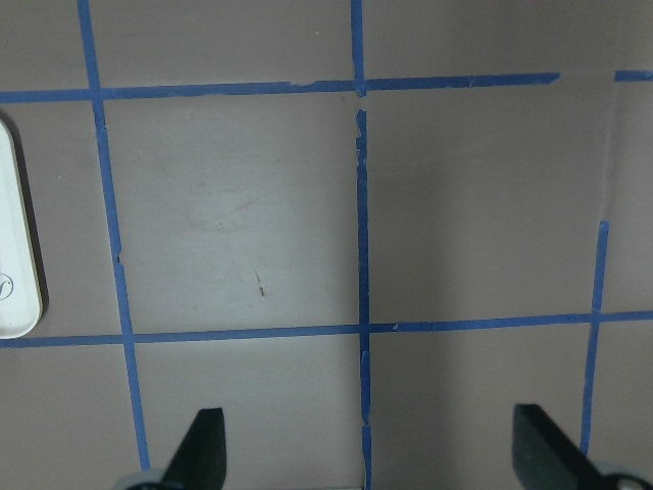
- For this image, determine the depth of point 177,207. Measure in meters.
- About 0.455 meters
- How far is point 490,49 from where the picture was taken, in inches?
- About 16.9 inches
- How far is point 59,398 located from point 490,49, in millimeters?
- About 552 millimeters
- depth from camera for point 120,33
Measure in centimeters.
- About 41.9 centimeters
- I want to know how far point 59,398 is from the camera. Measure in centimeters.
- About 49.7 centimeters
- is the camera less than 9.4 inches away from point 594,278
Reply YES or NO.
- NO
